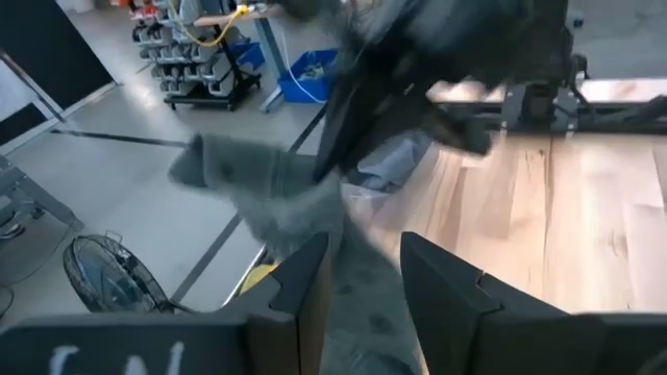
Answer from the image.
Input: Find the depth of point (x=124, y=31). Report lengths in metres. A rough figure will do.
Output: ~4.98 metres
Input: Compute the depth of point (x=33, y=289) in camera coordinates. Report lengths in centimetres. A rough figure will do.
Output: ~203 centimetres
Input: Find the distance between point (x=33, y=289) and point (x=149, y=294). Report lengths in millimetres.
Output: ~1382 millimetres
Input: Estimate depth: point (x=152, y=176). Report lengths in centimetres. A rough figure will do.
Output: ~267 centimetres
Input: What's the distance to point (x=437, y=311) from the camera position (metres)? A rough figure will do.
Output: ~0.08 metres
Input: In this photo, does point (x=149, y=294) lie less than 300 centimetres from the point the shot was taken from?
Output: Yep
